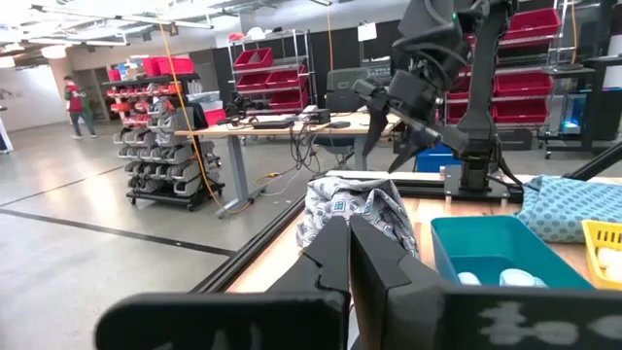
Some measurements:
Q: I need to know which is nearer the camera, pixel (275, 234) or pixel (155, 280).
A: pixel (275, 234)
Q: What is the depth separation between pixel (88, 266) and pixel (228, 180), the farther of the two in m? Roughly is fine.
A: 1.3 meters
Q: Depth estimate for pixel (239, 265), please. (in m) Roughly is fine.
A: 0.5 meters
